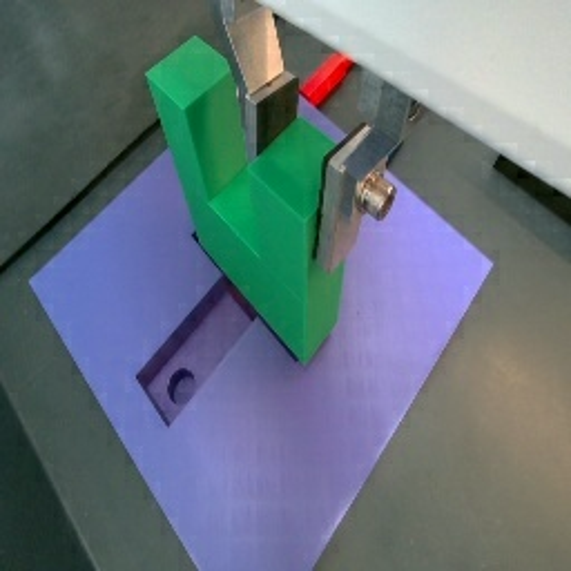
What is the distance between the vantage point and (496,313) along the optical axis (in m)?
0.28

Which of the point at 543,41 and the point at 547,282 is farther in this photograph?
the point at 547,282

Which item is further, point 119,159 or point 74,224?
point 119,159

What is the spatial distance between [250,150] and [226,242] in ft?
0.20

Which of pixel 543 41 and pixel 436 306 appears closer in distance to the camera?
pixel 543 41

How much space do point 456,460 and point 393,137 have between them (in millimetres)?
210

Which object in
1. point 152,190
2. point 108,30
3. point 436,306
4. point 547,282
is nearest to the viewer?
point 436,306

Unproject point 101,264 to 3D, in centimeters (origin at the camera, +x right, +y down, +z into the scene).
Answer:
(-12.6, -1.3, 24.7)

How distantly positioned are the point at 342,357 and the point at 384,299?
0.139 ft

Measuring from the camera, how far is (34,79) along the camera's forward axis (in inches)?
11.87

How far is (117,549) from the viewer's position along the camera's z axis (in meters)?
0.23

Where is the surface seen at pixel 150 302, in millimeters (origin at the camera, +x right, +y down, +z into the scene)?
(-87, 7, 236)

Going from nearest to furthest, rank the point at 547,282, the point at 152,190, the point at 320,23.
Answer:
the point at 320,23, the point at 152,190, the point at 547,282

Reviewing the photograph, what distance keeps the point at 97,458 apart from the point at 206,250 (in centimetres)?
14.2

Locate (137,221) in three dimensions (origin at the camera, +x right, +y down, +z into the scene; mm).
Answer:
(-105, -37, 259)

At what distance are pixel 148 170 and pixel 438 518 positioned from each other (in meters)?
0.28

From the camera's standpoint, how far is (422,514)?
0.23 metres

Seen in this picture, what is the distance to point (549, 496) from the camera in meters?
0.24

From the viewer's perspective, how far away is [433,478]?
242 millimetres

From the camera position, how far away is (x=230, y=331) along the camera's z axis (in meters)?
0.25

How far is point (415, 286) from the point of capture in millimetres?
233

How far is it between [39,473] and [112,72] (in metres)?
0.27

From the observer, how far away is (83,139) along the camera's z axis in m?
0.33
